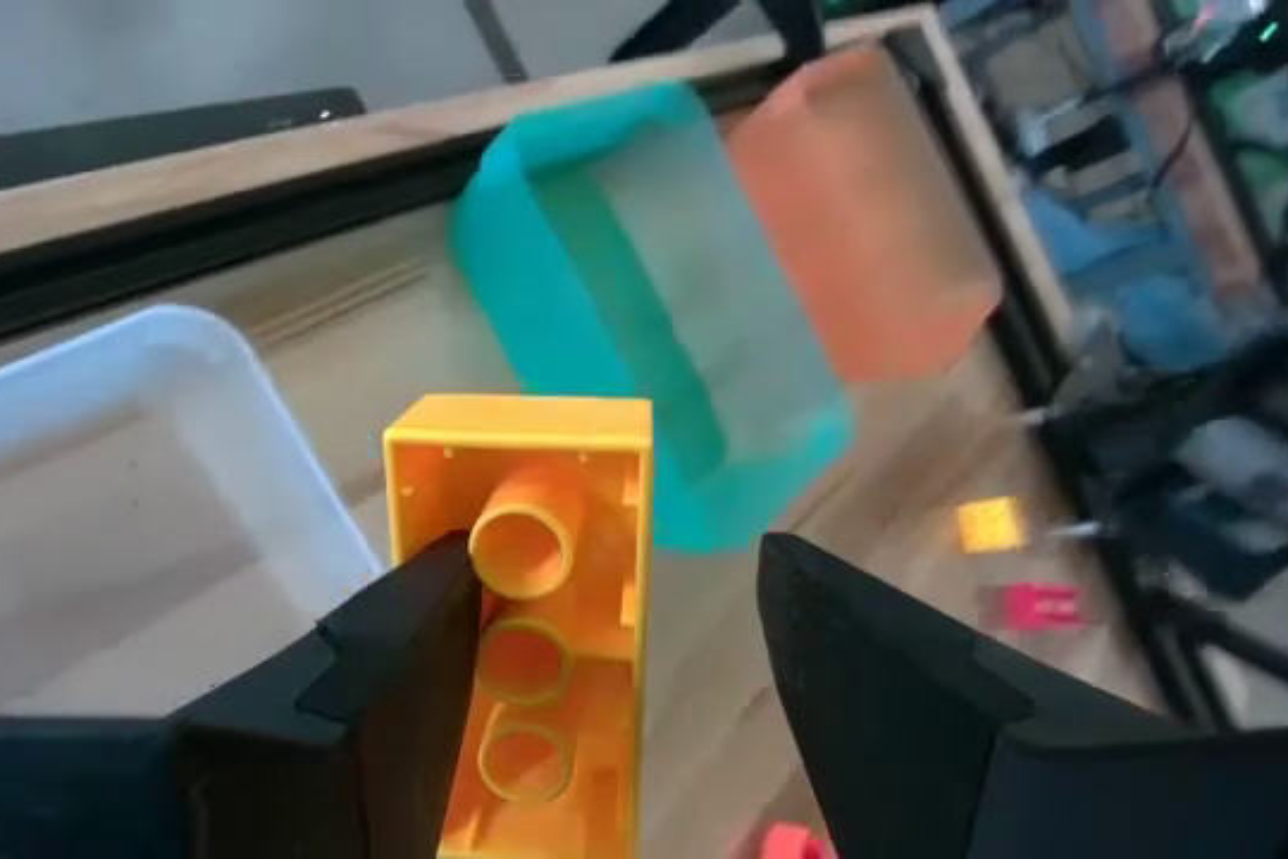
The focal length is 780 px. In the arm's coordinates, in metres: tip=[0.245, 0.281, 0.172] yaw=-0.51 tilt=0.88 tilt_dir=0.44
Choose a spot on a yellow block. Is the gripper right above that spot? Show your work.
Yellow block: pixel (521, 595)
Where the gripper would land: (271, 644)
Offset right in the picture ≈ -0.020 m, ignoring height (the point only appears right of the landing spot because of the viewpoint)
Offset up in the picture ≈ -0.005 m, ignoring height (the point only appears above the landing spot because of the viewpoint)
Picture right, in the arm's axes = (cos(yaw), sin(yaw)) = (cos(-0.51), sin(-0.51)) = (0.873, -0.488)
Picture up, in the arm's axes = (-sin(yaw), cos(yaw)) = (0.488, 0.873)
Move = offset right · picture right + offset up · picture up = -0.020 · (0.873, -0.488) + (-0.005) · (0.488, 0.873) = (-0.020, 0.005) m
Goal = tip + move = (0.245, 0.281) + (-0.020, 0.005) = (0.225, 0.286) m
Length of the move = √((-0.020)² + 0.005²) = 0.021 m
Lined up (within 0.02 m)? 0.021 ≥ 0.02, so no
